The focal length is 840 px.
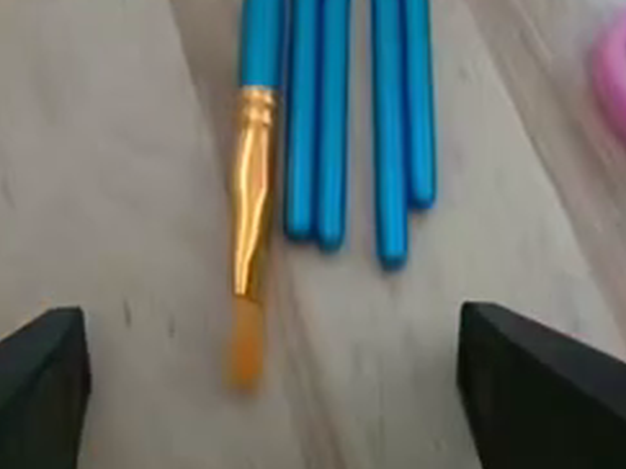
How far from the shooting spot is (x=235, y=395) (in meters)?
0.106

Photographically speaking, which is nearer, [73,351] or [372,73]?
[73,351]

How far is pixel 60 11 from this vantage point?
124 millimetres

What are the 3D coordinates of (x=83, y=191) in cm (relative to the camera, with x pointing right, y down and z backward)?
(-3.2, -0.6, -11.3)

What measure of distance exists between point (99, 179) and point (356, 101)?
0.131ft

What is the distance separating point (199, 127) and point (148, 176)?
0.035ft

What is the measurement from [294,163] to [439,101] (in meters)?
0.025

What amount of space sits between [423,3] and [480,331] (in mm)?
55

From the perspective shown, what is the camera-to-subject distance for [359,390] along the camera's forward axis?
109 millimetres

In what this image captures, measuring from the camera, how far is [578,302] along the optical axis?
0.390 feet

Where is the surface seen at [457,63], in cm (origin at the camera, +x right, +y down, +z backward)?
(2.1, -2.6, -13.1)

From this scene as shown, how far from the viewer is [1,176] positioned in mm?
112

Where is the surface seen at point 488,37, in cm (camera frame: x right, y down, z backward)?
(2.7, -3.1, -13.4)

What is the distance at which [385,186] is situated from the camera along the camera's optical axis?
0.119 m

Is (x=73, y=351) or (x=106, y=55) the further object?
(x=106, y=55)

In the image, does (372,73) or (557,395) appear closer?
(557,395)

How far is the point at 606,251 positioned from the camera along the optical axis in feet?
0.402

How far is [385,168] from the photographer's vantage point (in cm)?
12.0

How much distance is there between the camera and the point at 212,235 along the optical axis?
0.114 m

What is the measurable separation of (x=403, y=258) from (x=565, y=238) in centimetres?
2.4

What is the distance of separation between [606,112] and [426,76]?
0.090 ft
